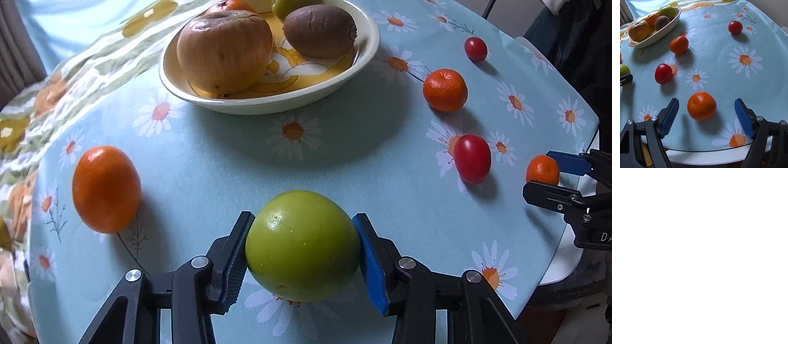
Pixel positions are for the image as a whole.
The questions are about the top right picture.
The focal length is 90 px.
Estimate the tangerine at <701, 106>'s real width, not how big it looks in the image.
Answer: It's about 35mm across.
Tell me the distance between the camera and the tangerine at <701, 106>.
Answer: Its depth is about 96mm.
